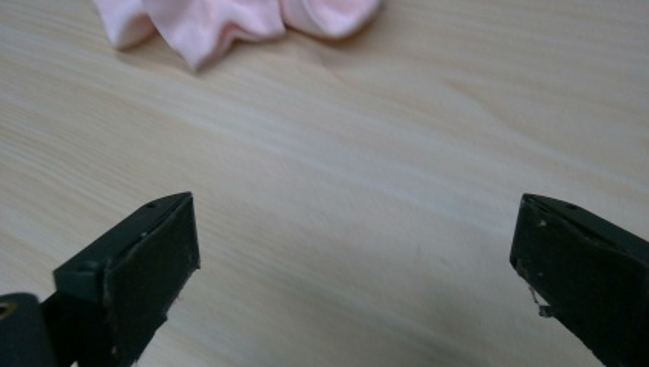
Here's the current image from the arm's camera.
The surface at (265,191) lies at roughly 14 centimeters from the camera.
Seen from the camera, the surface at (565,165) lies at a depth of 14 centimeters.
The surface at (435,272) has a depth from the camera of 12 centimeters.
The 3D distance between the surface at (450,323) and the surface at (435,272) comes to 2 centimeters.
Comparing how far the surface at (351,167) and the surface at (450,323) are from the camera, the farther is the surface at (351,167).
